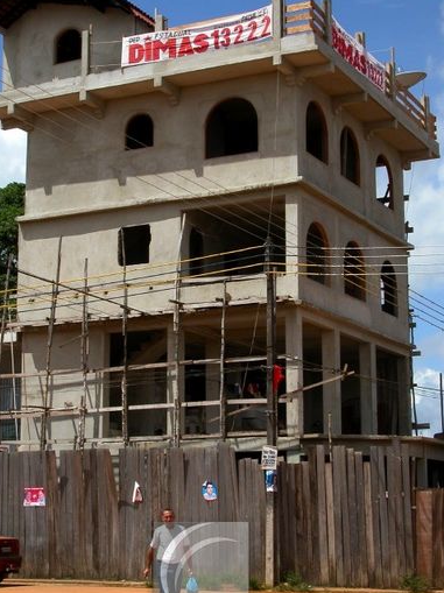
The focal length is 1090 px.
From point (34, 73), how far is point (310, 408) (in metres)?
14.6

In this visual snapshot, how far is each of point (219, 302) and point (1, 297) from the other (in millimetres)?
21610

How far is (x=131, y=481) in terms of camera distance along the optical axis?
24.7 meters

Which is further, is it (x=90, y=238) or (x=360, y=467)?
(x=90, y=238)

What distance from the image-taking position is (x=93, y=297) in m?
32.8

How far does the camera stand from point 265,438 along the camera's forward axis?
96.8ft

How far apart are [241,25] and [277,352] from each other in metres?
10.8

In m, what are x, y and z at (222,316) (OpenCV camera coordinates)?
(0.00, 0.56, 30.93)

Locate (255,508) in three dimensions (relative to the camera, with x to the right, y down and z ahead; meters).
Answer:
(0.72, 4.50, 23.16)

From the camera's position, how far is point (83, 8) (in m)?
35.0

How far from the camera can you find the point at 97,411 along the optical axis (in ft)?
102

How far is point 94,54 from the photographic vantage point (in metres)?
34.3

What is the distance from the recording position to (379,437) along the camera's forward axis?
29.3 metres

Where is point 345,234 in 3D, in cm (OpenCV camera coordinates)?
(385, -193, 3404)

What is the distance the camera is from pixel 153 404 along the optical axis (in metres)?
30.8

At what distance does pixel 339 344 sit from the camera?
114 feet

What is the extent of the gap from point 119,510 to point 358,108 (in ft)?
52.8

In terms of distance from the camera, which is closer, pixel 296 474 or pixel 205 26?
pixel 296 474

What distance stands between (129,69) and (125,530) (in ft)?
47.9

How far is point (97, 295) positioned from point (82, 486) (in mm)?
8821
